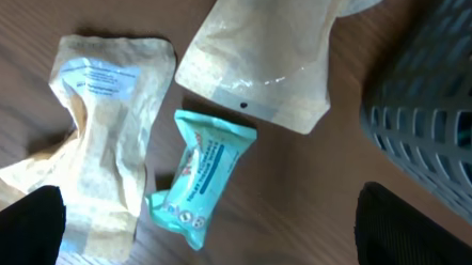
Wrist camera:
- Seen from the camera, in which direction would pushing the teal packet seen at <182, 205> sideways first bring it nearer to the white packet seen at <253, 66>: left or right?
- Right.
- If y increases upward from the bottom of the image, is the y of the white packet seen at <253, 66> minus the y of the teal packet seen at <182, 205> negative or positive?
- Positive.
- Counting items across the picture from one side, which side, right or left, should you count from for the white packet seen at <253, 66> to be counted before the teal packet seen at <182, 205>?
- Right.
- Calling sorted(objects, key=lambda o: o.y) on pixel coordinates with y pointing down, which is first, the teal packet seen at <182, 205> or the white packet seen at <253, 66>?
- The white packet.
